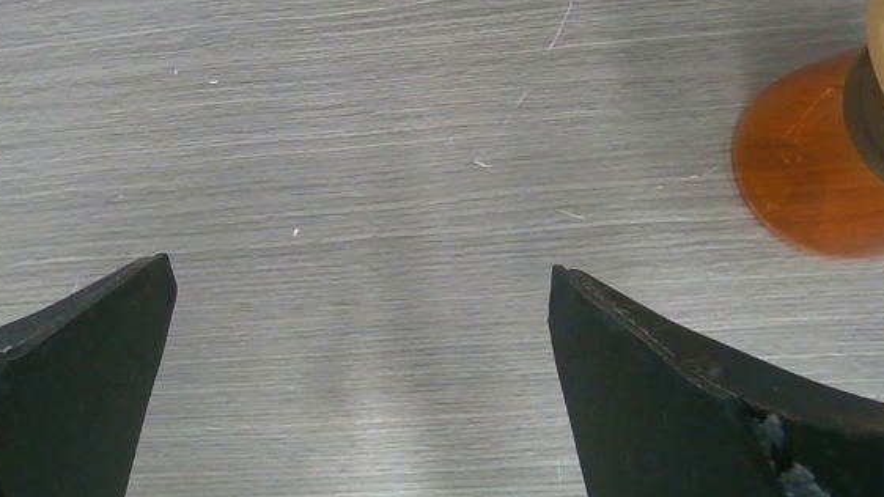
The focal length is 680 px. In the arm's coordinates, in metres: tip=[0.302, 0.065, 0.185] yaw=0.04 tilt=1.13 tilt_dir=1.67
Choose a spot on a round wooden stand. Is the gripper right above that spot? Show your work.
Round wooden stand: at (883, 143)
Where the gripper would land: (411, 329)
Gap right in the picture ~ 0.166 m
Gap up in the picture ~ 0.055 m
Picture right, in the arm's axes = (cos(yaw), sin(yaw)) = (cos(0.04), sin(0.04)) = (0.999, 0.040)
Picture up, in the arm's axes = (-sin(yaw), cos(yaw)) = (-0.040, 0.999)
Move = gap right * picture right + gap up * picture up = 0.166 * (0.999, 0.040) + 0.055 * (-0.040, 0.999) = (0.164, 0.062) m
Target = tip + move = (0.302, 0.065) + (0.164, 0.062) = (0.466, 0.127) m
Length of the move = sqrt(0.164**2 + 0.062**2) = 0.175 m
Lined up (within 0.02 m)? 0.175 >= 0.02, so no
